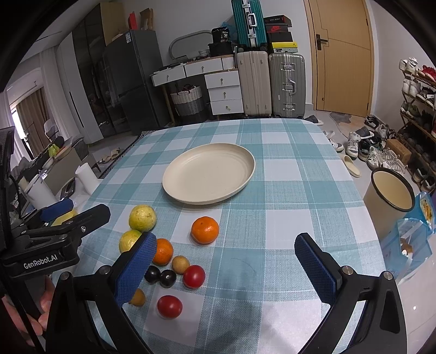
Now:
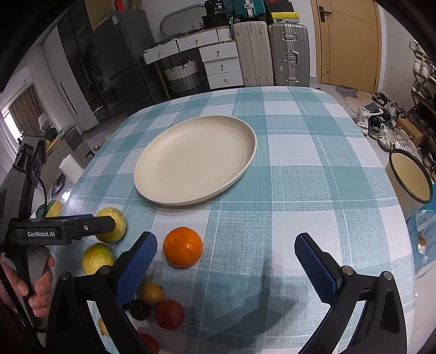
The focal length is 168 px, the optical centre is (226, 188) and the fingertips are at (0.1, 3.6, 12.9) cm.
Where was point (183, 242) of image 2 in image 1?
[207, 225]
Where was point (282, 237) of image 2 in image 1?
[273, 225]
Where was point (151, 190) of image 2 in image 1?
[177, 194]
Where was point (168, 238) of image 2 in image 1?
[196, 223]
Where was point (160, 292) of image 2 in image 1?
[187, 261]
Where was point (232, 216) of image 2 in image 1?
[238, 212]
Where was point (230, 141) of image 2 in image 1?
[236, 163]
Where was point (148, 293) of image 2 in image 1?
[178, 262]
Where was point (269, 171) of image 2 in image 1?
[264, 184]
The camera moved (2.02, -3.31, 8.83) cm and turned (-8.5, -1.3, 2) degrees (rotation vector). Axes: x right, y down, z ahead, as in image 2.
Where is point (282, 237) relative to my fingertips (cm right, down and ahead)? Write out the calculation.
Same point in image 1: (273, 225)
Lens distortion: small
Without the rotation = (273, 225) rotated by (8.5, 1.3, -2) degrees = (277, 198)
Disparity in y = 198 - 237 = -39 px
Pixels from centre = 198 - 188 = 10 px
Depth = (focal length * move down - pixels from centre * move ahead) / disparity = (168 * (-3.31) - 10 * 8.83) / (-39) = (-556.08 - 88.3) / (-39) = -644.38 / (-39) = 16.5 cm
Right of the camera ≈ 6.0 cm
Down from the camera ≈ 5.1 cm
Offset = (right, down, depth) - fingertips = (6.0, 5.1, 16.5) - (0.1, 3.6, 12.9) = (5.9, 1.5, 3.6) cm
Between the fingers? no
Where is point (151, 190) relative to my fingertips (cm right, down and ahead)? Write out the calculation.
Same point in image 1: (177, 194)
Lens distortion: too large to triangulate
Depth ≈ 22.4 cm
Right of the camera ≈ -10.7 cm
Down from the camera ≈ 0.2 cm
Offset = (right, down, depth) - fingertips = (-10.7, 0.2, 22.4) - (0.1, 3.6, 12.9) = (-10.8, -3.4, 9.5) cm
Between the fingers? no
